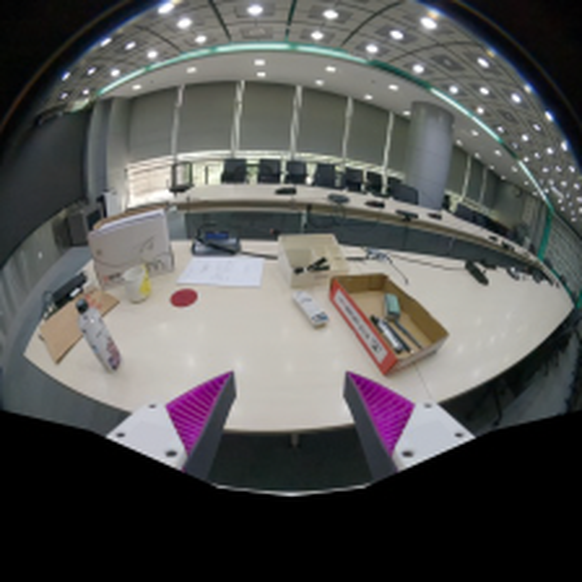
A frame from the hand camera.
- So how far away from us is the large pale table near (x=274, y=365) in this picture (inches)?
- 19.4 inches
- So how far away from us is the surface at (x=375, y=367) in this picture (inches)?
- 19.9 inches
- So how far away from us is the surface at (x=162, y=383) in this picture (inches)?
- 15.8 inches
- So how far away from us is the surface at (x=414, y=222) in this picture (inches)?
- 82.1 inches
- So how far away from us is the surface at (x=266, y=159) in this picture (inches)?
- 170.5 inches
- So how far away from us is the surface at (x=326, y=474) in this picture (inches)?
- 36.6 inches
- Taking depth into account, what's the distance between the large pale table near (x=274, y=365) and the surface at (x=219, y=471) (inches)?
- 38.8 inches
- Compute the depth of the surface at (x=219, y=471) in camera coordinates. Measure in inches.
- 34.8 inches
